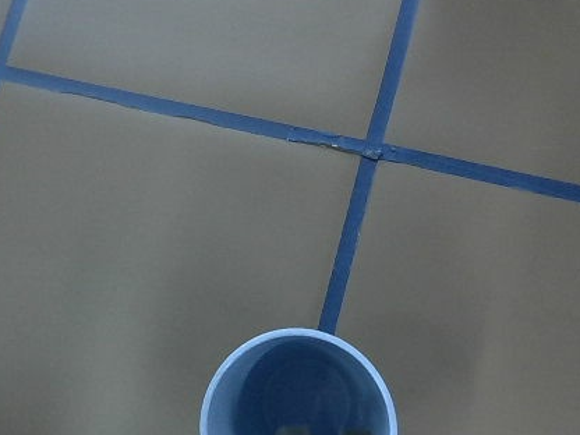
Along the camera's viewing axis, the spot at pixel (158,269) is 15 inches out.
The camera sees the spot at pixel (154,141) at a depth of 16 inches.
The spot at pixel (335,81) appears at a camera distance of 15 inches.
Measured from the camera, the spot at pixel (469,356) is 14 inches away.
